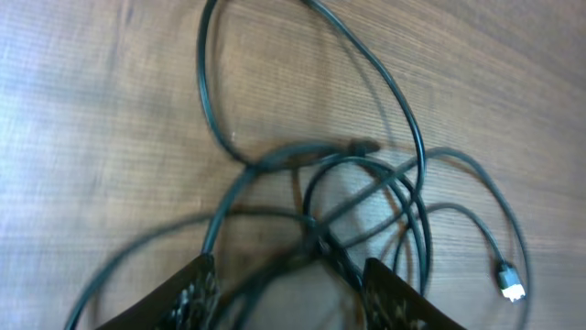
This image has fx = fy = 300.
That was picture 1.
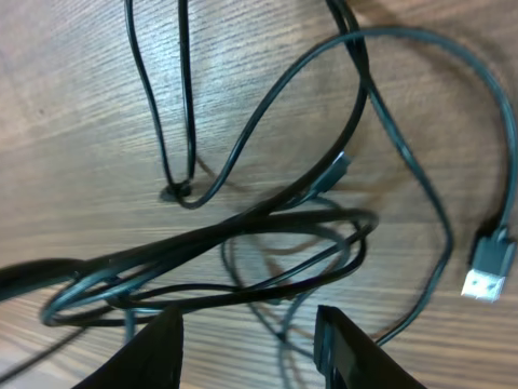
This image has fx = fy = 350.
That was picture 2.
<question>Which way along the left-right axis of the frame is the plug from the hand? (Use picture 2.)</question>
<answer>Right.</answer>
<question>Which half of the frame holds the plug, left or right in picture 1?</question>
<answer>Right.</answer>
